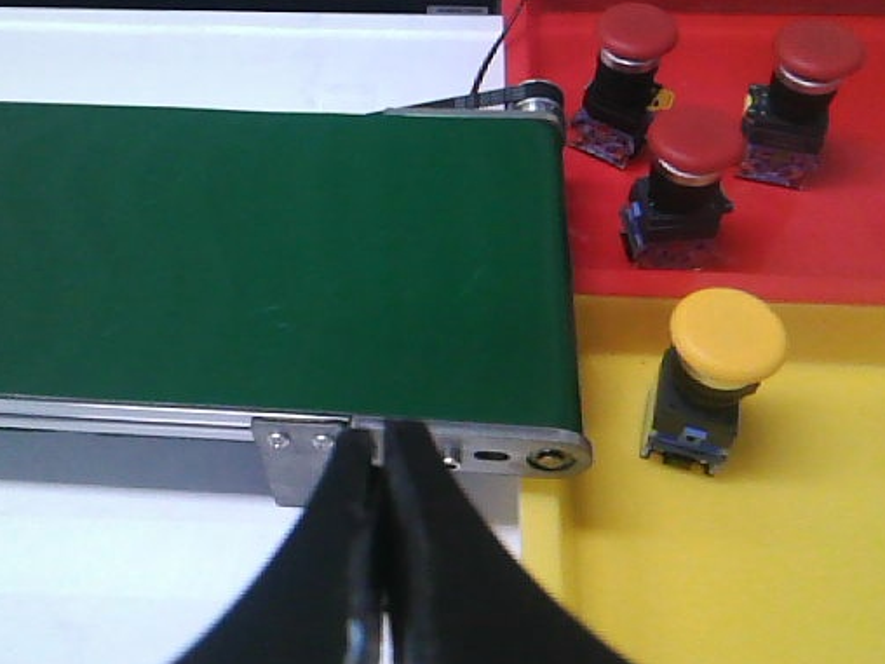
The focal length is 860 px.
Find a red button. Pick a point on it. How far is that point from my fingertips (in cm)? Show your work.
Where the fingertips would meet: pixel (396, 494), depth ≈ 11.7 cm
Red button: pixel (633, 30), depth ≈ 39.6 cm
Forward = object depth − fingertip depth = 39.6 − 11.7 = 27.9 cm
Right of the fingertips ≈ 11.6 cm
Down from the fingertips ≈ -13.7 cm
Distance = √(forward² + right² + down²) = √(27.9² + 11.6² + (-13.7)²) = 33.2 cm
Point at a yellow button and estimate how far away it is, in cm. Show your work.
Position in the image: (730, 338)
Edge pixels: (673, 338), (784, 338)
Apparent size = 784 − 673 = 111 px
True size ≈ 3.6 cm
Depth = focal length × true size / apparent size = 860 × 3.6 / 111 = 27.9 cm
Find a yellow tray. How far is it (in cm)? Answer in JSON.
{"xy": [781, 574], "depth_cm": 31.5}
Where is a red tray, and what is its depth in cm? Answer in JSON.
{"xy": [851, 239], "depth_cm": 40.8}
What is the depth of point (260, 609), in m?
0.07
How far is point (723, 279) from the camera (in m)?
0.36
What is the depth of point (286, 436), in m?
0.30
